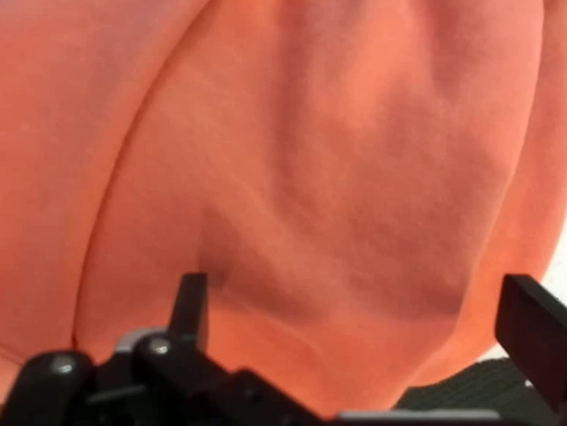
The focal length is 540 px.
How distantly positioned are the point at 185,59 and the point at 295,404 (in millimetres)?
141

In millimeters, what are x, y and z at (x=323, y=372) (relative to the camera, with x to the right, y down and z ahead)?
(13, 52, 174)

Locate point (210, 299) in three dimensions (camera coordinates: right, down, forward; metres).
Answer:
(-0.024, 0.028, 0.172)

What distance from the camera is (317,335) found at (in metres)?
0.172

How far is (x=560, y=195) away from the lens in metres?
0.214

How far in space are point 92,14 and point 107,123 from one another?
5.3 centimetres

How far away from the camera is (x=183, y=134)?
0.179m

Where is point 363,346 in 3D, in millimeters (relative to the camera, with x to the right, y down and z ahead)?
(25, 43, 173)

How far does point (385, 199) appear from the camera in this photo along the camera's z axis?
0.180 meters

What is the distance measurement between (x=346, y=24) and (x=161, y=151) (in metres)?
0.087

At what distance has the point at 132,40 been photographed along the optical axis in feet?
0.619

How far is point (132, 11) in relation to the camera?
198mm

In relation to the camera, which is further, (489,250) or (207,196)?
(489,250)

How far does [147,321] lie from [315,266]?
58 mm

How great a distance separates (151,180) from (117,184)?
0.011 metres

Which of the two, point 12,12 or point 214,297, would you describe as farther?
point 12,12

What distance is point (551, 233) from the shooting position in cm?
21.1

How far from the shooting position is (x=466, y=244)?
0.178 metres

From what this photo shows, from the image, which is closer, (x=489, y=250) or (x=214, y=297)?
(x=214, y=297)

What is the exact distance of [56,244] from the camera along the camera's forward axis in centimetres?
16.8

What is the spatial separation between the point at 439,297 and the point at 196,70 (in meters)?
0.114
